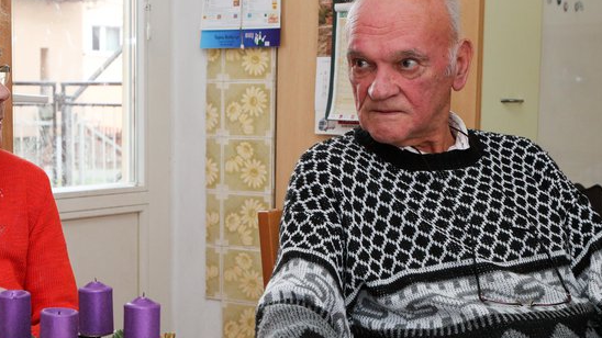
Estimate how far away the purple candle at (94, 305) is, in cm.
107.0
